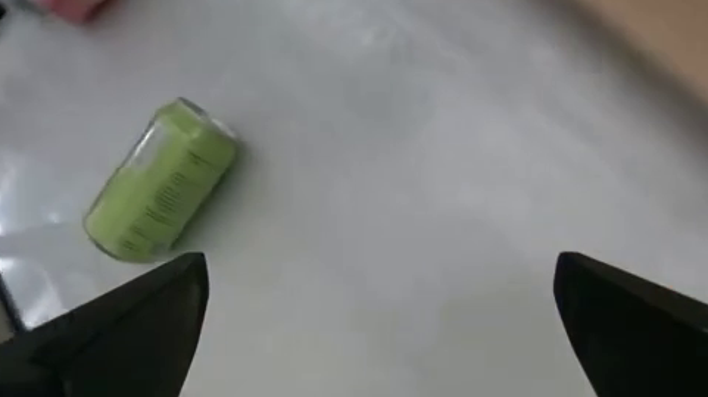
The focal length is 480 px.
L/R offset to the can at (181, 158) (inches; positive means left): 4.9
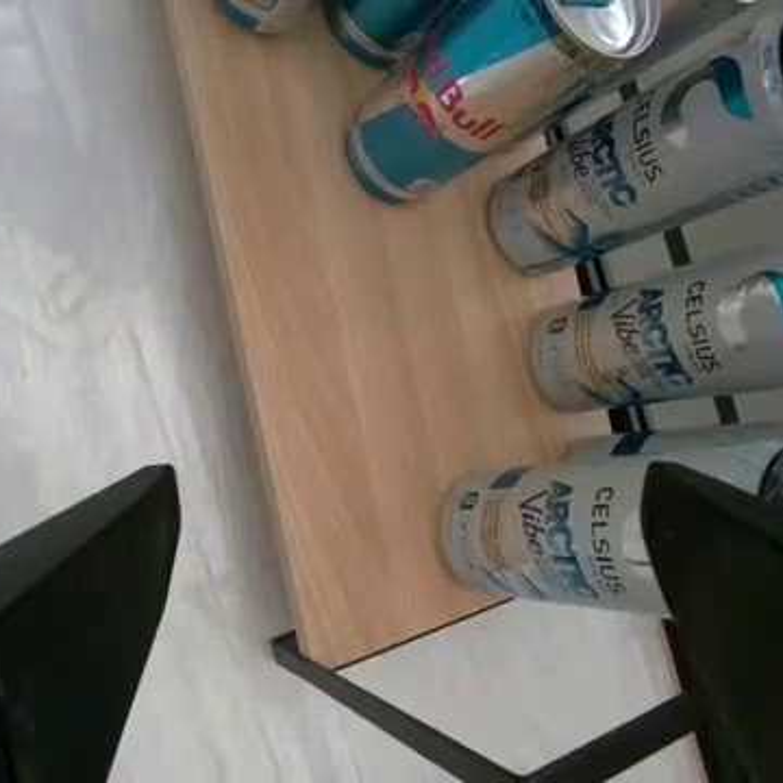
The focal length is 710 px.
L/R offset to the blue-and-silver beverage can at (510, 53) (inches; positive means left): -1.8
